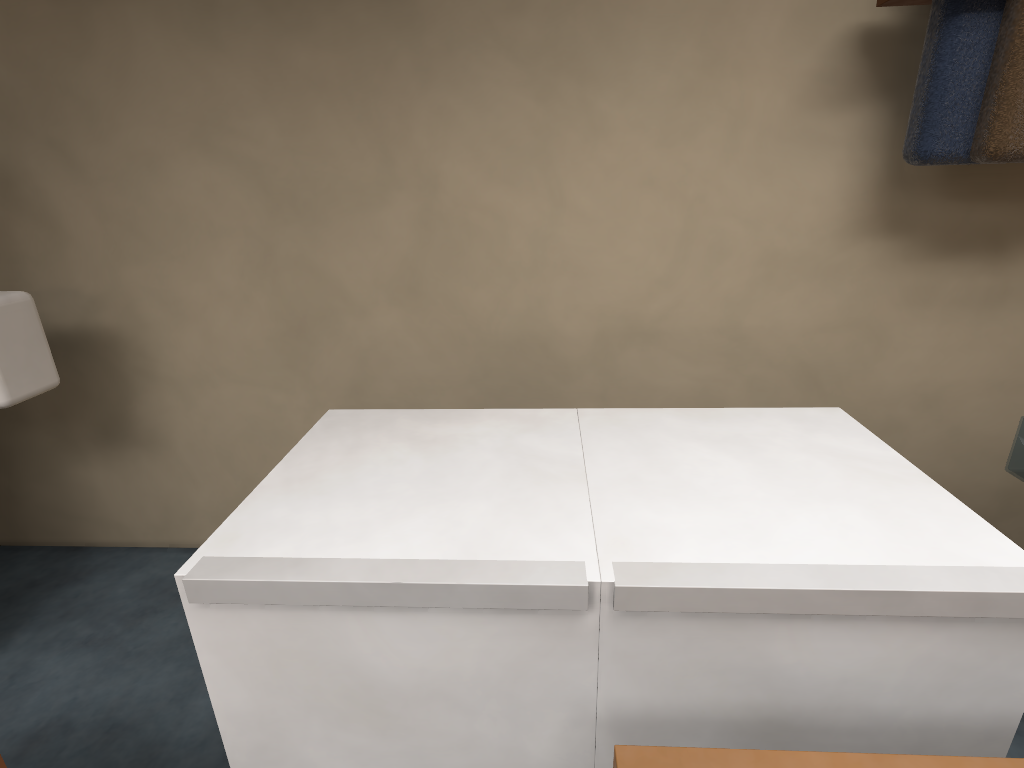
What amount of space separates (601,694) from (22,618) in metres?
2.23

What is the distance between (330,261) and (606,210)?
954mm

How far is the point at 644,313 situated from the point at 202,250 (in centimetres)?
155.3

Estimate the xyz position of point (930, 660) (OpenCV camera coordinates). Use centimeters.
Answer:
(67.1, 44.3, 88.5)

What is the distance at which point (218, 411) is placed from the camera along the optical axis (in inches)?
84.21

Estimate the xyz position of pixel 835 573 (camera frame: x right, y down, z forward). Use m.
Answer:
(0.509, 0.298, 0.869)

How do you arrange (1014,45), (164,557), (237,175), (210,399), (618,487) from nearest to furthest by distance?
(618,487) → (1014,45) → (237,175) → (210,399) → (164,557)

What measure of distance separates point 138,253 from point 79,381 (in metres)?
0.60

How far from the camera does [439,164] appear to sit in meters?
1.78

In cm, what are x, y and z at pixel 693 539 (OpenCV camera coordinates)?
(31.6, 27.0, 96.0)

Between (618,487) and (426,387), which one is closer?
(618,487)

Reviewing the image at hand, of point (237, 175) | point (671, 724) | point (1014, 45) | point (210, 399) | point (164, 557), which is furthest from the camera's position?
point (164, 557)

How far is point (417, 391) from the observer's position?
2.06m

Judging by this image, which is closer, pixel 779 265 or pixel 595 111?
pixel 595 111

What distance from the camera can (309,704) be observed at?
1.00 meters

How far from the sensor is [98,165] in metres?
1.84

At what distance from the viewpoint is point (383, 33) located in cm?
166.4

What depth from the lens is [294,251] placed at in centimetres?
190.7

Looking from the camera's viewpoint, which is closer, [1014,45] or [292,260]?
[1014,45]

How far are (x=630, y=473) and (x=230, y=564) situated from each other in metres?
0.78

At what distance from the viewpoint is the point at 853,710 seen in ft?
3.05

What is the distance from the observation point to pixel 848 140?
66.69 inches

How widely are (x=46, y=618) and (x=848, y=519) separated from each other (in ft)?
8.47
